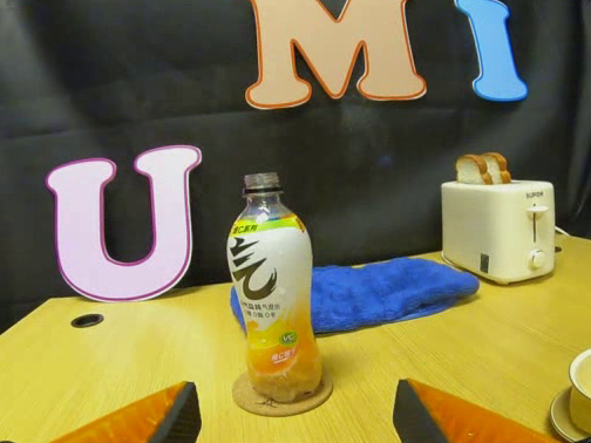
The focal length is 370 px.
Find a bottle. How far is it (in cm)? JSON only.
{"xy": [266, 240], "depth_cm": 23.7}
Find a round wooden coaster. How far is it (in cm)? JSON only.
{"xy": [251, 401], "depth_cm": 26.9}
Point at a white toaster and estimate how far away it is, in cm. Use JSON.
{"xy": [496, 213], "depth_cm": 46.2}
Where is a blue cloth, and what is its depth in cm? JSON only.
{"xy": [396, 290], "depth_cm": 45.5}
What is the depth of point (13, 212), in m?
0.54
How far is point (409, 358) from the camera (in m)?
0.32
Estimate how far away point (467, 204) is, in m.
0.54
